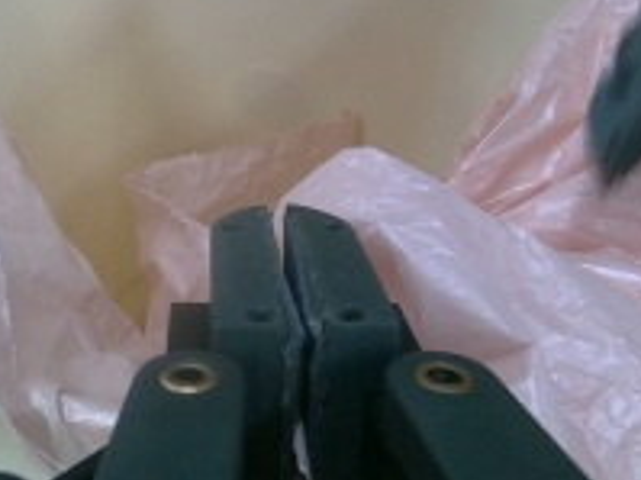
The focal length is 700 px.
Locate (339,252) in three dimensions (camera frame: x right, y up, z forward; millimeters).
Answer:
(2, -2, 95)

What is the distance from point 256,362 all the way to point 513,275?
0.141ft

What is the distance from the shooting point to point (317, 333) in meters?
0.081

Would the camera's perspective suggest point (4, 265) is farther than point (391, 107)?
No

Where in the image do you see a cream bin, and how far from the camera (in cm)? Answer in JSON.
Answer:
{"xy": [204, 43], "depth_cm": 23.9}

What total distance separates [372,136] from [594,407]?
7.14 inches

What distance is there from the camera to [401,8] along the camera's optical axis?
0.741 ft

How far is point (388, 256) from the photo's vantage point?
0.354 ft

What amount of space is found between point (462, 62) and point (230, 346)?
0.180m

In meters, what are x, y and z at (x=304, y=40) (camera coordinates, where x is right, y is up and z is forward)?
(-0.006, 0.068, 0.238)

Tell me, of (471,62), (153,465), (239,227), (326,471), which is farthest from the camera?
(471,62)

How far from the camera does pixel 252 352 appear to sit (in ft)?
0.256

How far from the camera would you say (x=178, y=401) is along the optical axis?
6.6 cm

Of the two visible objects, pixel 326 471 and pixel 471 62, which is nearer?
pixel 326 471

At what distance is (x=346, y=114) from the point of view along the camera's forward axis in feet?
0.845

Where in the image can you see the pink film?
(620, 320)

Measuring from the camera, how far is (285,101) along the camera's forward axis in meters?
0.258

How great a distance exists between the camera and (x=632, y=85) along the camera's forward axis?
0.108 meters

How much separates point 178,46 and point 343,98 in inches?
2.43
